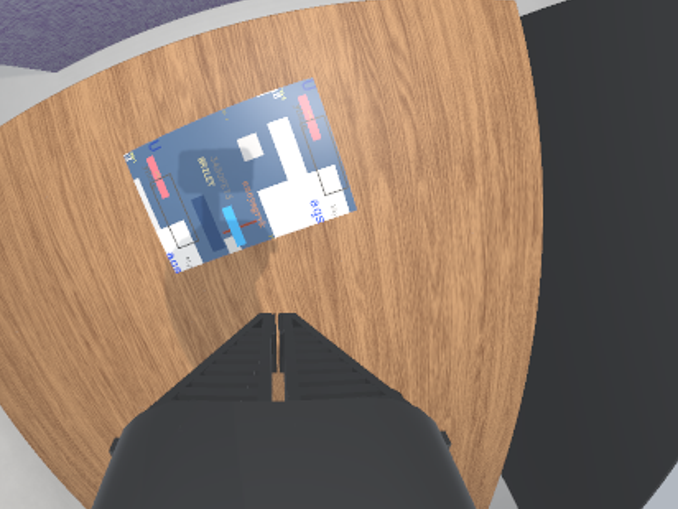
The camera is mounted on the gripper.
How far away from the fingertips is the point at <435, 328> (inches)?
Answer:
16.6
How should I move — left/right, up/down — so the gripper aims at the book (inches)? Use signs: + is right and up.
Answer:
-1.4, 1.2
Does the point at <325, 229> appear on the left or right relative to the tool tip?
Answer:
right
How far is the book in front of your fingers, counting only the gripper's forward direction (inches)?
Answer:
10.7
Relative to my fingertips, how far to the side is the point at <219, 267> (inches)? Count right as positive.
Answer:
-2.8
What distance along the pointing axis separates the jaws from the point at <219, 267> (inches)?
Answer:
12.0
Is the point at <325, 229> beyond where the jaws end up after a 30 inches advance along their pointing direction?
Answer:
no
